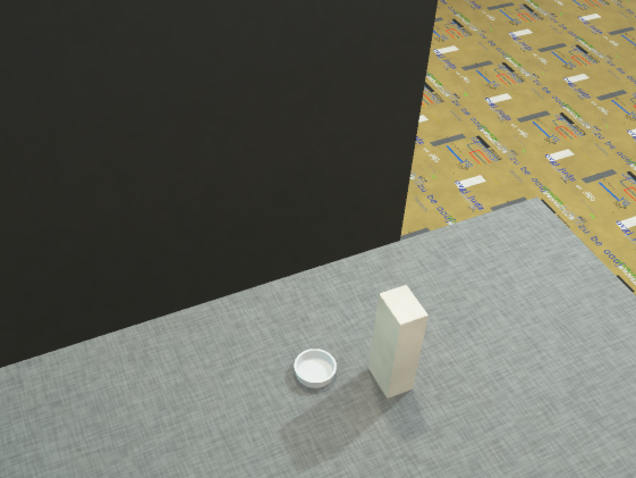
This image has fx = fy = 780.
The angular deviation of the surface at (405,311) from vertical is 90°.
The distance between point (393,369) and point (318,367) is 0.11 m.
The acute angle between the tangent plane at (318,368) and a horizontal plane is 0°.
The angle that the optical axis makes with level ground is 44°.
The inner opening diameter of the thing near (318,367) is 0.05 m.
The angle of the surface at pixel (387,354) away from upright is 0°.
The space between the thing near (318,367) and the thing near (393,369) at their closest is 0.04 m.
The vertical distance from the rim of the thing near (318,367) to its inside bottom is 0.01 m.
